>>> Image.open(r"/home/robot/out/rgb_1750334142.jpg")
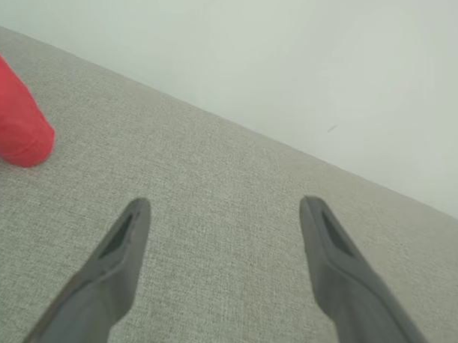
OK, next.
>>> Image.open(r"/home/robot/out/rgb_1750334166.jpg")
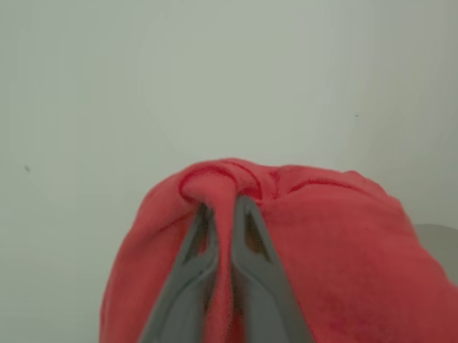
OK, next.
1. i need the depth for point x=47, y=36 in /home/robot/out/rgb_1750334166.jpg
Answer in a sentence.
It's roughly 46.1 cm from the lens.
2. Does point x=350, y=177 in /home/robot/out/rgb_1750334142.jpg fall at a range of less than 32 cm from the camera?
no
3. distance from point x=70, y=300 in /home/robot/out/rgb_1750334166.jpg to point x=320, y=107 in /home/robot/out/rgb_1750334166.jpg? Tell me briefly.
Estimated: 54.9 cm.
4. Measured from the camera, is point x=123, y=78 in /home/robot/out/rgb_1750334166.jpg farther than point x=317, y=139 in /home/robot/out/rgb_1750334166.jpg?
no
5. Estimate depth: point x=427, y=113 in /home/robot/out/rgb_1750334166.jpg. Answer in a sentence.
Its depth is about 83.9 cm.
